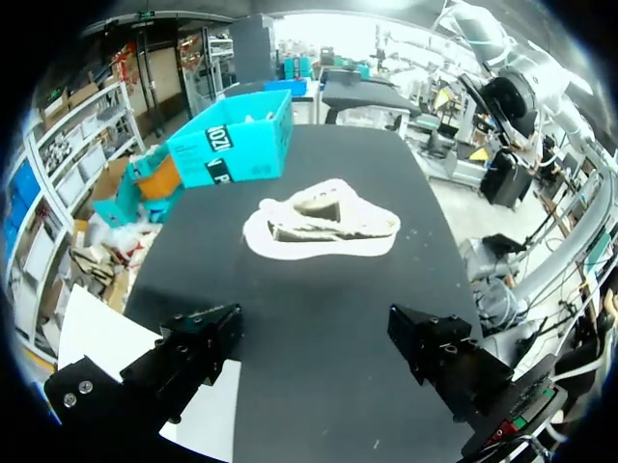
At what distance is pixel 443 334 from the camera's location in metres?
0.062

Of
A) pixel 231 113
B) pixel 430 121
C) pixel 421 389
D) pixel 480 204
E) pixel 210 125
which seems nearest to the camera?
pixel 421 389

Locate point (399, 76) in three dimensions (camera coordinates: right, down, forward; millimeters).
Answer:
(1717, -3285, 2941)

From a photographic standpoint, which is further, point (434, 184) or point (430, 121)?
point (430, 121)

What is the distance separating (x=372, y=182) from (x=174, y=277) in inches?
19.36

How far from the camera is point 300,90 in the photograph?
1.199m

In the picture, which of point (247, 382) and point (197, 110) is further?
point (197, 110)

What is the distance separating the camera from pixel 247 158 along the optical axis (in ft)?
1.441

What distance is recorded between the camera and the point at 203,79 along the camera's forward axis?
7.200 feet

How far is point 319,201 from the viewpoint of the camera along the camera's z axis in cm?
34.0

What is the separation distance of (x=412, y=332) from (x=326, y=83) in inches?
80.09

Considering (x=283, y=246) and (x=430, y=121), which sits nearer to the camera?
(x=283, y=246)

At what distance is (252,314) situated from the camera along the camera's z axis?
28.5cm

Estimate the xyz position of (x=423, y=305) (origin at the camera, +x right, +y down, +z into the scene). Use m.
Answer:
(0.177, 0.111, 0.288)

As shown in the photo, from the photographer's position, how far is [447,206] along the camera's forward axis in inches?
59.67

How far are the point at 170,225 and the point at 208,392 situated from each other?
0.378 meters

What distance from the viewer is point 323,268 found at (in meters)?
0.336

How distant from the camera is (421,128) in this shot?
2551 mm

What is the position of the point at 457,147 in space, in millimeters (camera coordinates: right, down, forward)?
(1380, -877, 1489)

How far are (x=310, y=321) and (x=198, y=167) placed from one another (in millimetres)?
450

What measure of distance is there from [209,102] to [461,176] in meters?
3.652

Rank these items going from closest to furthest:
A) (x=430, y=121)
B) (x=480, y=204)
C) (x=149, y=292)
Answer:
(x=149, y=292)
(x=480, y=204)
(x=430, y=121)

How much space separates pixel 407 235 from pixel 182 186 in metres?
1.797
